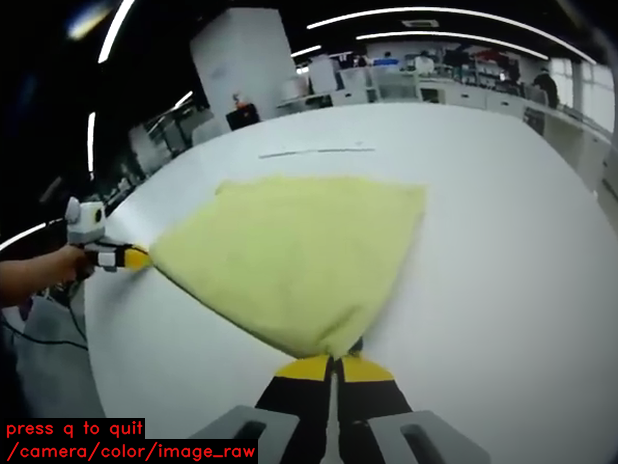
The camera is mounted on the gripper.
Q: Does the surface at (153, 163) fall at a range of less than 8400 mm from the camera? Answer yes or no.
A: Yes
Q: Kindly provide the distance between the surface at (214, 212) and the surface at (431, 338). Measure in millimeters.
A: 318
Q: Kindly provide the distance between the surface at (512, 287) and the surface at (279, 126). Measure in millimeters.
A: 876
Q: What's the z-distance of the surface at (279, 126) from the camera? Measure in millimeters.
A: 802
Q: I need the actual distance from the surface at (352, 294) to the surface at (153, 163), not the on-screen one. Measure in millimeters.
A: 5695
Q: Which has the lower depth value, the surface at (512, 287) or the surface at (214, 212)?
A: surface at (512, 287)
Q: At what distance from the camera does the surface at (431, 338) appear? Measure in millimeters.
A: 113
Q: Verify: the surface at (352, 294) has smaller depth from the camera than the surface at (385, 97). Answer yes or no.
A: Yes
